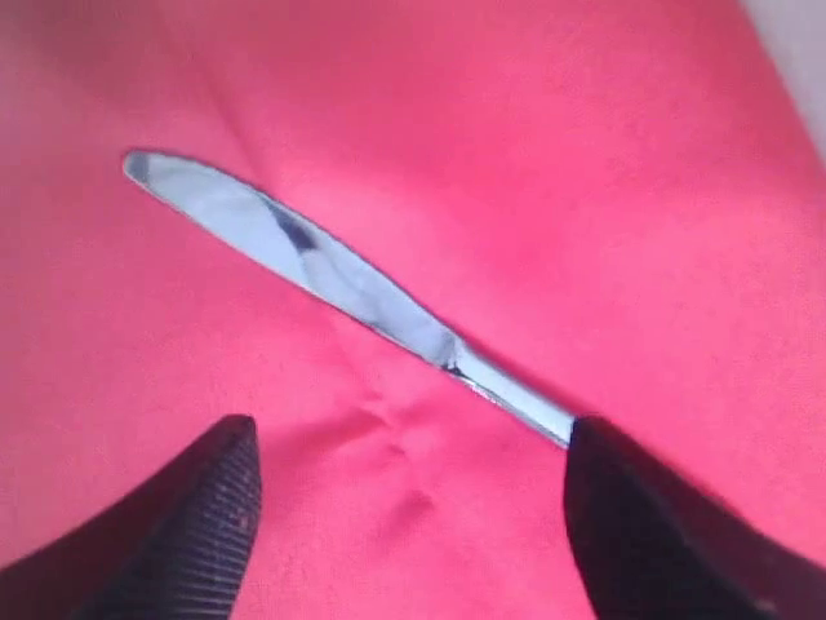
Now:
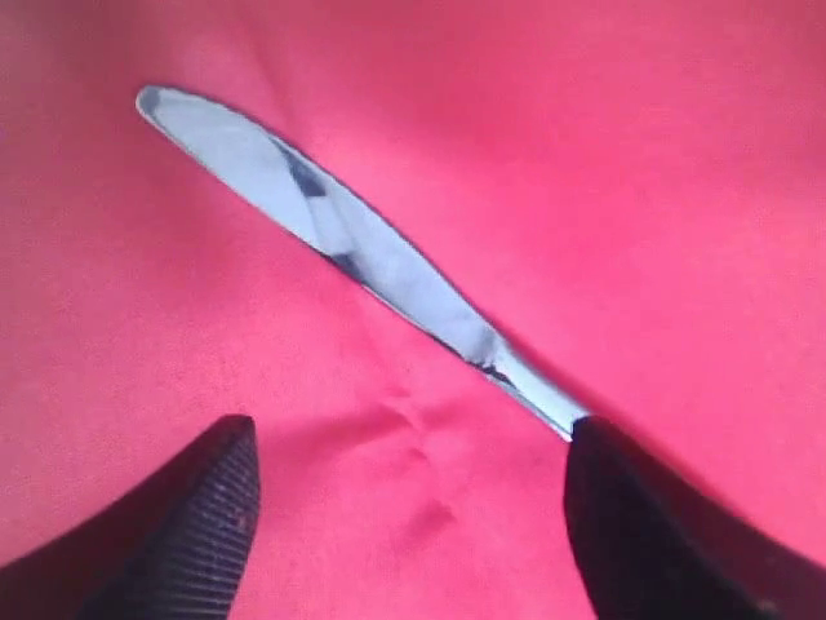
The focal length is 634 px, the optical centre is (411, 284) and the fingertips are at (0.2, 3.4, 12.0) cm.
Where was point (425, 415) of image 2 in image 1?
[398, 415]
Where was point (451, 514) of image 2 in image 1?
[430, 502]
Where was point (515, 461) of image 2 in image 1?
[484, 449]
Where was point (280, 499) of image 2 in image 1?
[274, 500]
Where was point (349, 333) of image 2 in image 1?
[322, 347]
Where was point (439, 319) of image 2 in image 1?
[403, 328]
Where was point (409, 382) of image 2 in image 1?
[381, 386]
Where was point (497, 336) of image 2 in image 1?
[457, 339]
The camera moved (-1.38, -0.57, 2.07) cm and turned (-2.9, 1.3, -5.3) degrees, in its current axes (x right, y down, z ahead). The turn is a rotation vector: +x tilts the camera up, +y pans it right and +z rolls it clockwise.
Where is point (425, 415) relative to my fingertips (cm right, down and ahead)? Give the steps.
In image 1: (398, 415)
Lens distortion: small
Without the rotation = (398, 415) rotated by (2.9, -1.3, 5.3) degrees = (373, 380)
Parallax in x = 373 - 425 = -52 px
Pixels from centre = 373 - 411 = -38 px
Depth = (focal length * move right - pixels from centre * move ahead) / parallax = (634 * (-1.38) - (-38) * 2.07) / (-52) = (-874.92 - (-78.66)) / (-52) = -796.26 / (-52) = 15.3 cm
Right of the camera = (x - centre x) * depth / focal length = (425 - 411) * 15.3 / 634 = 0.3 cm
Down from the camera = (y - centre y) * depth / focal length = (415 - 284) * 15.3 / 634 = 3.2 cm
From the fingertips = (right, down, depth) - fingertips = (0.3, 3.2, 15.3) - (0.2, 3.4, 12.0) = (0.1, -0.2, 3.3) cm
Would closing now pinch that exact spot? no
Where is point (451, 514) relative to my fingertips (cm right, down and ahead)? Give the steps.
In image 1: (430, 502)
Lens distortion: small
Without the rotation = (430, 502) rotated by (2.9, -1.3, 5.3) degrees = (397, 467)
Parallax in x = 397 - 451 = -54 px
Pixels from centre = 397 - 411 = -14 px
Depth = (focal length * move right - pixels from centre * move ahead) / parallax = (634 * (-1.38) - (-14) * 2.07) / (-54) = (-874.92 - (-28.98)) / (-54) = -845.94 / (-54) = 15.7 cm
Right of the camera = (x - centre x) * depth / focal length = (451 - 411) * 15.7 / 634 = 1.0 cm
Down from the camera = (y - centre y) * depth / focal length = (514 - 284) * 15.7 / 634 = 5.7 cm
From the fingertips = (right, down, depth) - fingertips = (1.0, 5.7, 15.7) - (0.2, 3.4, 12.0) = (0.8, 2.3, 3.7) cm
Would closing now pinch that exact spot? no
